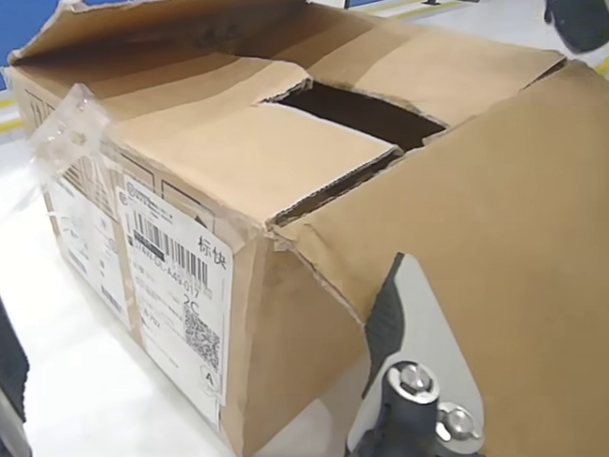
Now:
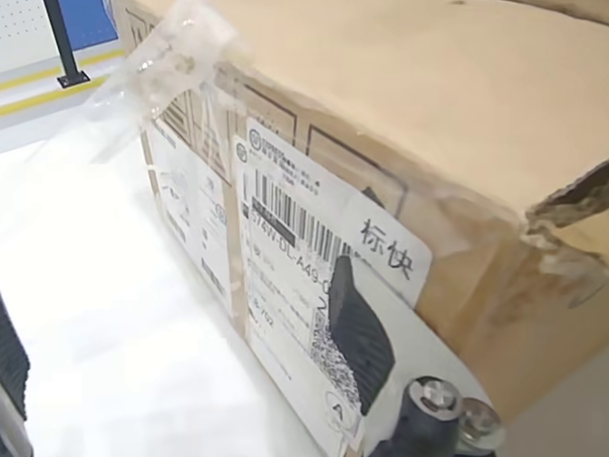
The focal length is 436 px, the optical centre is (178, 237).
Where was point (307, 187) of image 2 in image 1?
[165, 219]
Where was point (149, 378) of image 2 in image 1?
[67, 389]
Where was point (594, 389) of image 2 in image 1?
hidden
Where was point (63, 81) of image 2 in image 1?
out of view
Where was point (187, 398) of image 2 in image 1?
[99, 400]
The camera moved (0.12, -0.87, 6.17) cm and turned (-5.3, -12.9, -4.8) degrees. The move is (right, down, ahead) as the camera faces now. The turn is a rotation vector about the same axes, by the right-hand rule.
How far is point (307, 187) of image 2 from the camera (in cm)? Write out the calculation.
Match in image 1: (165, 219)
Lens distortion: small
With the camera's turn undone = (165, 219) rotated by (5.3, 12.9, 4.8) degrees = (268, 181)
Shift in x = 268 - 307 = -39 px
Pixels from centre = 268 - 178 = 90 px
Depth = (focal length × move right - pixels from centre × move ahead) / shift = (436 × 0.12 - 90 × 6.17) / (-39) = (52.32 - 555.3) / (-39) = -502.98 / (-39) = 12.9 cm
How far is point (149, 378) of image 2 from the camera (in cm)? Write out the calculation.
Match in image 1: (67, 389)
Lens distortion: small
With the camera's turn undone = (67, 389) rotated by (5.3, 12.9, 4.8) degrees = (159, 336)
Shift in y = 336 - 378 = -42 px
Pixels from centre = 336 - 237 = 99 px
Depth = (focal length × move down - pixels from centre × move ahead) / shift = (436 × (-0.87) - 99 × 6.17) / (-42) = (-379.32 - 610.83) / (-42) = -990.15 / (-42) = 23.6 cm
